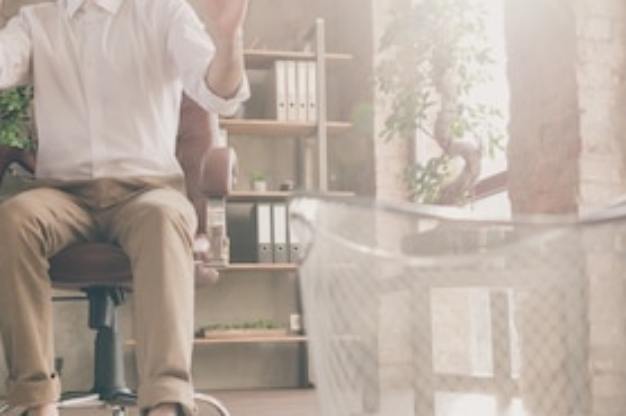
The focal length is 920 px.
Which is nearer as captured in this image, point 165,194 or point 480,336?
point 480,336

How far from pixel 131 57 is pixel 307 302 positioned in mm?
1570

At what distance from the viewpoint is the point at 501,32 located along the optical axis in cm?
398

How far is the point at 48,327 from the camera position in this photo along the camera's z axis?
1.86 metres

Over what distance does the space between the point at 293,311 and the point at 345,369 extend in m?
4.37

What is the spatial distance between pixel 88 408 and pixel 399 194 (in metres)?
2.06

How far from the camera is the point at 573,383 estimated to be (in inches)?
25.1

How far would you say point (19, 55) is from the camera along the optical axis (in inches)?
83.3

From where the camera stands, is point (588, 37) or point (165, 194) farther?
point (588, 37)

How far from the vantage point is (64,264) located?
2.03 metres

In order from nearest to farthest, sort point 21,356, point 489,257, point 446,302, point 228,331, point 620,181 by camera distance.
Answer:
1. point 489,257
2. point 446,302
3. point 21,356
4. point 620,181
5. point 228,331

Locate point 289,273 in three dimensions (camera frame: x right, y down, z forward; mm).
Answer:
(-130, 360, 5017)

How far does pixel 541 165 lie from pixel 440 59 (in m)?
0.67

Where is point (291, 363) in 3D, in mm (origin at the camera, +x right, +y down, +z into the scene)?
(-118, 855, 5007)

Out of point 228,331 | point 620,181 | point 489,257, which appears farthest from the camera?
point 228,331

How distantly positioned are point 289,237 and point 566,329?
420 centimetres

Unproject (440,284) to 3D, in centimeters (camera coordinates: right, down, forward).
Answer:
(10, 6, 69)

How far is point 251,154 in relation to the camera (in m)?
5.13

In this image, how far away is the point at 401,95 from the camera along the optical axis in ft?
12.9

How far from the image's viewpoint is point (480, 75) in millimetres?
3688

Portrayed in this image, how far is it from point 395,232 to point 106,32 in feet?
5.41

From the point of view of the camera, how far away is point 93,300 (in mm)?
2702

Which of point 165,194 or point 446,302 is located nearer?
point 446,302
